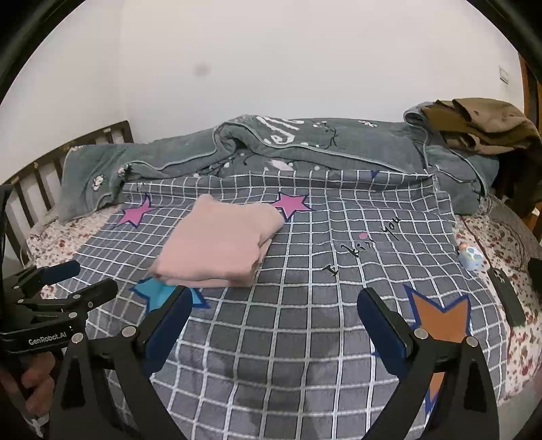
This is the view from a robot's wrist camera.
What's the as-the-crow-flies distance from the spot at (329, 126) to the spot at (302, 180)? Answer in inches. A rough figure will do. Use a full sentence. Between the spot at (329, 126) and the spot at (302, 180), the distance is 11 in.
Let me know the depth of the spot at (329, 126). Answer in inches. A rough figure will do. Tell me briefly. The depth of the spot at (329, 126) is 26 in.
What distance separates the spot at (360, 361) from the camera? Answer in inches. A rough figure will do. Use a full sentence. The range from the camera to the spot at (360, 361) is 8 in.
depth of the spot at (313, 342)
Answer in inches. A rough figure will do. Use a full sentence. Seen from the camera, the spot at (313, 342) lies at a depth of 9 in.
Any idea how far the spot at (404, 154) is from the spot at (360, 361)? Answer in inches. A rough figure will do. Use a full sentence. A straight line from the spot at (404, 154) to the spot at (360, 361) would be 22 in long.
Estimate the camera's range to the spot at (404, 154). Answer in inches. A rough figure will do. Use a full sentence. In camera coordinates, the spot at (404, 154) has a depth of 20 in.
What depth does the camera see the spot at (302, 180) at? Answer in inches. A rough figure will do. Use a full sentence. Relative to the camera, the spot at (302, 180) sits at a depth of 22 in.
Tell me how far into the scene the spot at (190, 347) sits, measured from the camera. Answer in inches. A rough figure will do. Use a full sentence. The range from the camera to the spot at (190, 347) is 9 in.
